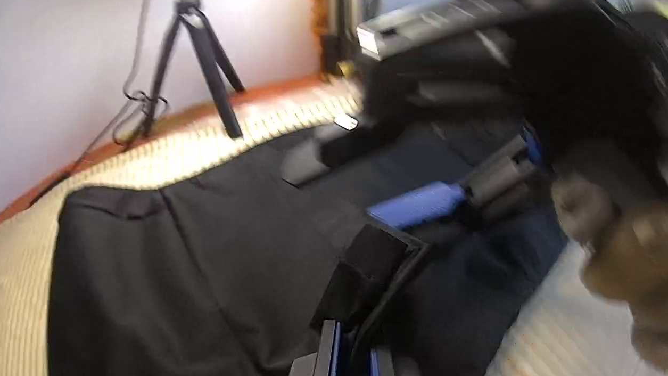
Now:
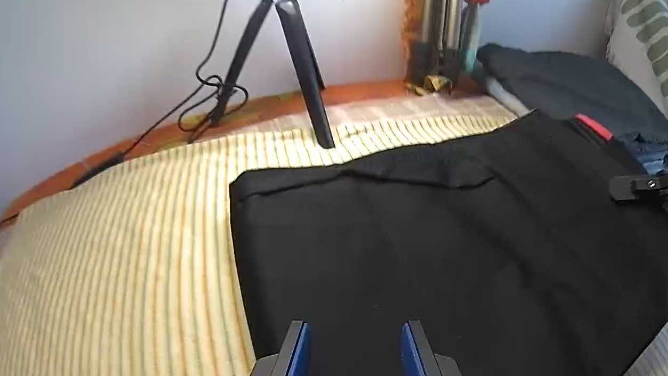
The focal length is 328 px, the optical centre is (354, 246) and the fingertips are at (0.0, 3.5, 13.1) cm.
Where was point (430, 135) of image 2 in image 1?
[333, 117]
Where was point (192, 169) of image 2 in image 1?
[127, 175]
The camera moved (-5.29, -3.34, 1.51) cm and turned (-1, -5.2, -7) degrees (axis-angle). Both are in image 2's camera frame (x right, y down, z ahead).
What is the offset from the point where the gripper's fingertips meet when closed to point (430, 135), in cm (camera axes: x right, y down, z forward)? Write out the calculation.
Match in image 1: (333, 117)
Lens distortion: too large to triangulate
Depth by eye: about 32.0 cm
Right of the camera: about 7.8 cm
Down from the camera: about -11.5 cm
From the fingertips = (right, down, depth) - fingertips = (7.8, -11.5, 32.0) - (0.0, 3.5, 13.1) = (7.8, -15.0, 18.9) cm
Between the fingers? no
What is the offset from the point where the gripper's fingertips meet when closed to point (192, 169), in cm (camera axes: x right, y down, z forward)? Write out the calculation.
Match in image 1: (127, 175)
Lens distortion: too large to triangulate
Depth by eye: about 26.5 cm
Right of the camera: about -14.7 cm
Down from the camera: about -7.0 cm
From the fingertips = (right, down, depth) - fingertips = (-14.7, -7.0, 26.5) - (0.0, 3.5, 13.1) = (-14.7, -10.5, 13.4) cm
Between the fingers? no
